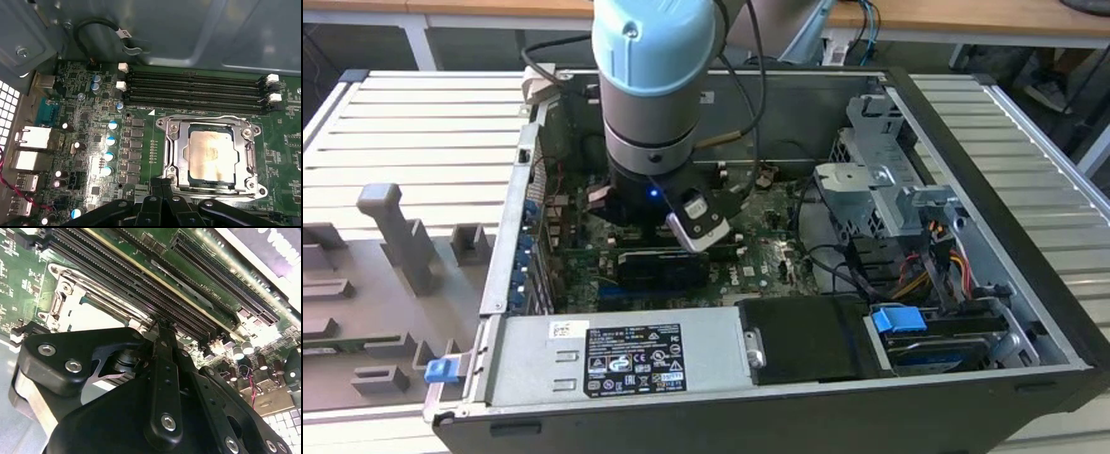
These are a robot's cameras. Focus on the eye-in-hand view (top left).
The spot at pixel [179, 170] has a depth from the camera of 164 millimetres.
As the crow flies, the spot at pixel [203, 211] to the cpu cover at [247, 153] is 90 millimetres.
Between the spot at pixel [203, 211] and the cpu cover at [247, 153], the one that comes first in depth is the spot at pixel [203, 211].
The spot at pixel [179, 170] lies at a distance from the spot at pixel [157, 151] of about 26 millimetres.
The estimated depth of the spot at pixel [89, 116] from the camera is 183 millimetres.
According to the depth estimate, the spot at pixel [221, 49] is 170 millimetres from the camera.
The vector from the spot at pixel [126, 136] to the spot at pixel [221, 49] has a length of 119 millimetres.
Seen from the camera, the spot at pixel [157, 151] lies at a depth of 173 millimetres.
